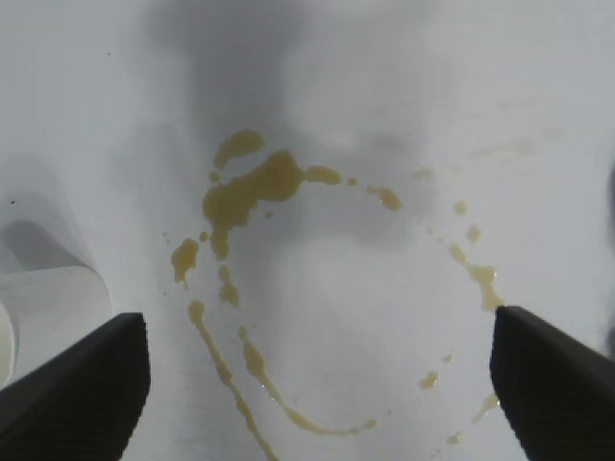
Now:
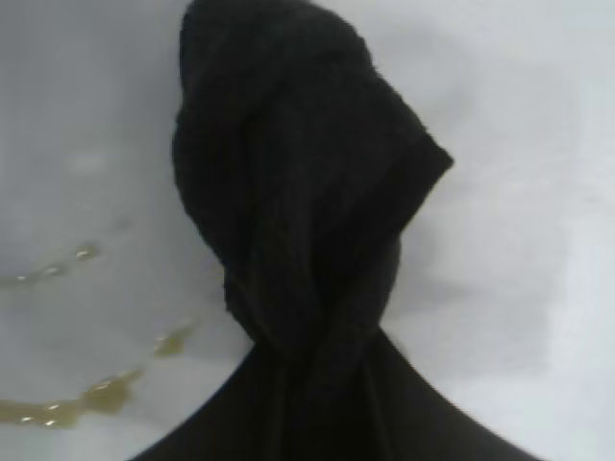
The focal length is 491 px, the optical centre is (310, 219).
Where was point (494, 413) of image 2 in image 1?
out of view
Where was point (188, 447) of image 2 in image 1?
on the gripper
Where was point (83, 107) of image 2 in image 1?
[361, 362]
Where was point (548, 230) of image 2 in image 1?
out of view
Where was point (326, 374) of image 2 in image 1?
out of view
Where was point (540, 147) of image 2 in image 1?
out of view
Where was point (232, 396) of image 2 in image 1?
on the gripper
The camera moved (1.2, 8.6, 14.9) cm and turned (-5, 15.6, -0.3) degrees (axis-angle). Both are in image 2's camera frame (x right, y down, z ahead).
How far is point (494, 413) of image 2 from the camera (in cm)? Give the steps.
Same point in image 1: out of view, so can't triangulate
Estimated depth ≈ 14.3 cm
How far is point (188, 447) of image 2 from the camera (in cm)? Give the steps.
Same point in image 1: it moves with the camera, so can't triangulate
Estimated depth ≈ 6.3 cm
